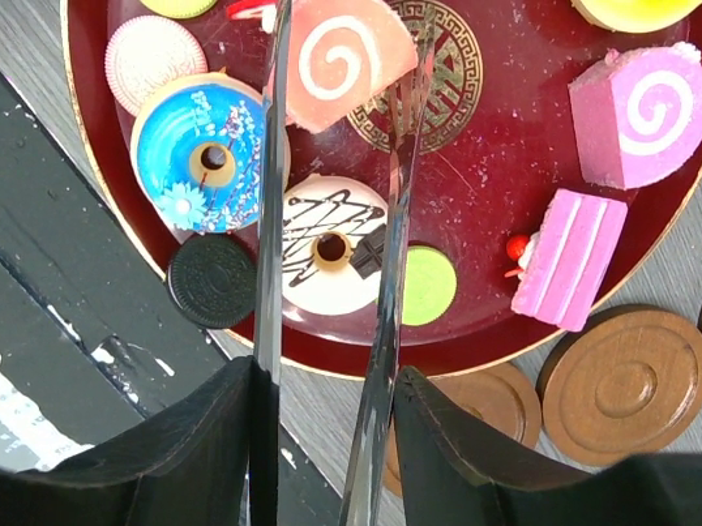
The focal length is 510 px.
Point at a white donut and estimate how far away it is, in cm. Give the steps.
Position in the image: (322, 205)
Endpoints: (326, 315), (338, 176)
Span in the image = √((338 − 326)² + (315 − 176)²) = 140 px
Physical span ≈ 6.6 cm
Distance = focal length × physical span / span in the image = 510 × 6.6 / 140 = 24.0 cm
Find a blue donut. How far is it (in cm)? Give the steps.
Position in the image: (204, 114)
Endpoints: (192, 230), (201, 76)
Span in the image = √((201 − 192)² + (230 − 76)²) = 154 px
Physical span ≈ 6.3 cm
Distance = focal length × physical span / span in the image = 510 × 6.3 / 154 = 20.9 cm
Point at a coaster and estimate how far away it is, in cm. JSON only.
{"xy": [624, 385], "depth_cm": 31.4}
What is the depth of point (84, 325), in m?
0.27
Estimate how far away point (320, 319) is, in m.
0.28
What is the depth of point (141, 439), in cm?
8.8
